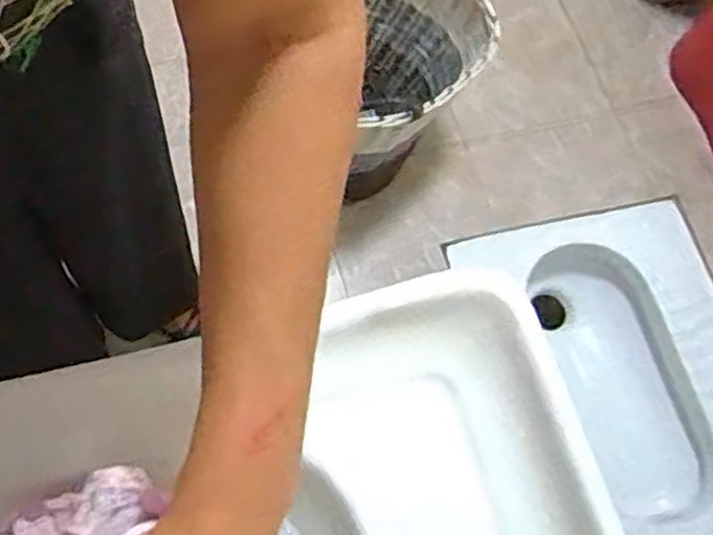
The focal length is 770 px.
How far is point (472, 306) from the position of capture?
1.767 ft

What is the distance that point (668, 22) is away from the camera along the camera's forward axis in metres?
1.729

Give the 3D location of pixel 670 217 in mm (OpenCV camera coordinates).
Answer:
(563, -104, 1631)

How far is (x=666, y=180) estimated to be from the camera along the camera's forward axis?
1.639 meters

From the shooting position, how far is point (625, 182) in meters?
1.643

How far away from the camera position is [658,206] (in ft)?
5.303

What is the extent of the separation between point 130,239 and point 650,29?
4.404ft

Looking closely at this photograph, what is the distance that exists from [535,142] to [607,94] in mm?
201

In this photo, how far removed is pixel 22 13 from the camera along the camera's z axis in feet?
0.997

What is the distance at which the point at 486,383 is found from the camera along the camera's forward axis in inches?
21.20

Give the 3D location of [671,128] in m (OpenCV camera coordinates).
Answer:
(0.609, -0.292, 1.742)

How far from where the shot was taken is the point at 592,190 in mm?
1620

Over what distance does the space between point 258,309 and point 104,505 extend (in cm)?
16.9

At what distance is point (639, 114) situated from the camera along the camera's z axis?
66.68 inches

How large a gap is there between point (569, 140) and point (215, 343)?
1.442m

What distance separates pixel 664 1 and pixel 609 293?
2.169 ft

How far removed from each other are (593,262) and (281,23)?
4.609ft

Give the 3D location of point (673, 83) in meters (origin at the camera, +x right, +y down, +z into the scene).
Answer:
(0.622, -0.388, 1.759)
